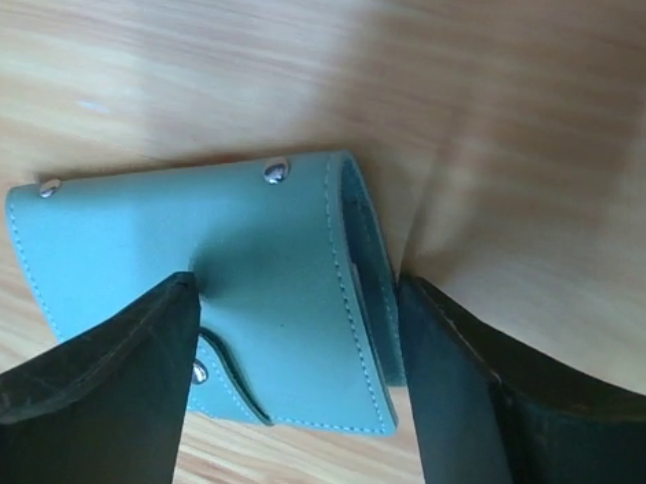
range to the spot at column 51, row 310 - 178 mm
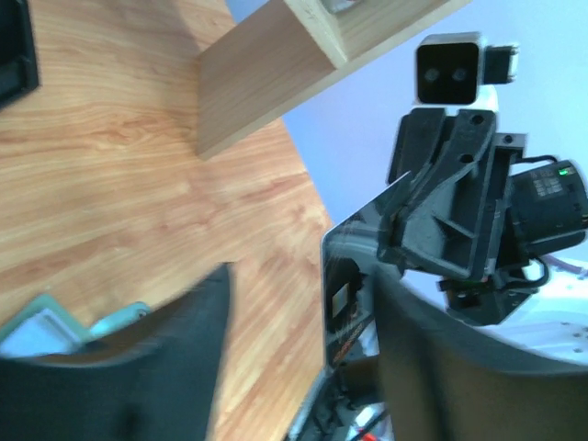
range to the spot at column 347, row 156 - 776 mm
